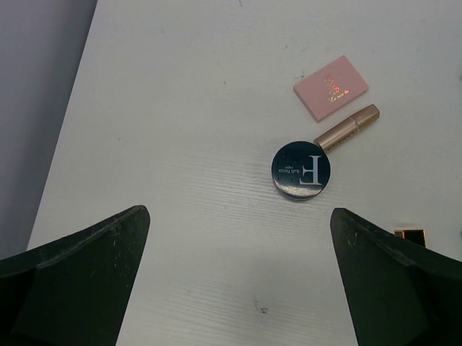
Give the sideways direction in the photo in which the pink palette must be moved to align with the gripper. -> left
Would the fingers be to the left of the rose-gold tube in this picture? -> yes
